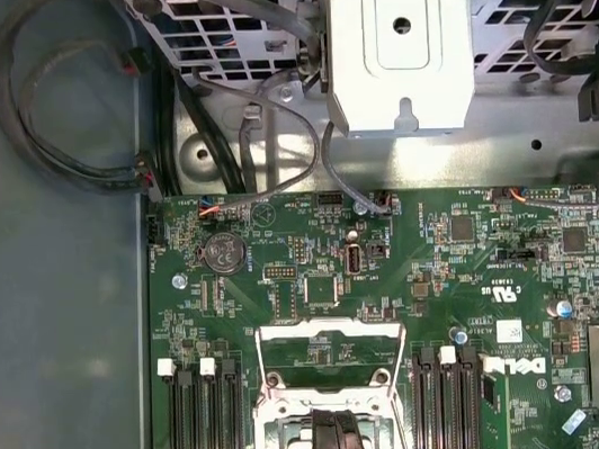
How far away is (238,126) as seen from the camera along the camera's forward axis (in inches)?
9.98

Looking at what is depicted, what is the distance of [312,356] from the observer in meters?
0.23

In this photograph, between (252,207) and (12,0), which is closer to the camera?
(12,0)

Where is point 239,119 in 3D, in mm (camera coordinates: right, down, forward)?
(-34, -59, 254)

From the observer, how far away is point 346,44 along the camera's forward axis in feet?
0.50

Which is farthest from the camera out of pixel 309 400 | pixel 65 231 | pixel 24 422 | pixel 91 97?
pixel 309 400

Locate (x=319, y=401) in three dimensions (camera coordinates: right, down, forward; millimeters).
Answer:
(10, 86, 213)

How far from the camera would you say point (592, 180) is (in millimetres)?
242

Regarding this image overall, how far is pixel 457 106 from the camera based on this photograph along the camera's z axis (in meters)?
0.15

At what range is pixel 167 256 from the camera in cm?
23.1

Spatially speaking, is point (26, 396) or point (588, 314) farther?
point (588, 314)

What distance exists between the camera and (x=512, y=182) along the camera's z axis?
24.3cm

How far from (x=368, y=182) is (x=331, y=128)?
74 millimetres

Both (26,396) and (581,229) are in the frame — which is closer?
(26,396)

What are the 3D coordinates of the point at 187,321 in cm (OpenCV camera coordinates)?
(-5.8, 5.0, 22.9)

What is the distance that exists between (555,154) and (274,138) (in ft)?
0.51

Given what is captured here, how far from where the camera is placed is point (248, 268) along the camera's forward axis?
0.23 meters

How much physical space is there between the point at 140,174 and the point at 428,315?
6.13 inches

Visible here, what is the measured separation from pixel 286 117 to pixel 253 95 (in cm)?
2.1

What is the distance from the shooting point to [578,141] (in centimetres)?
24.4

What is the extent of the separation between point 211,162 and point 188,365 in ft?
0.36

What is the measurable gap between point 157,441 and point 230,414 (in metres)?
0.04

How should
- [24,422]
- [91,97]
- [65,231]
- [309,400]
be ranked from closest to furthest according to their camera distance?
[24,422] < [65,231] < [91,97] < [309,400]
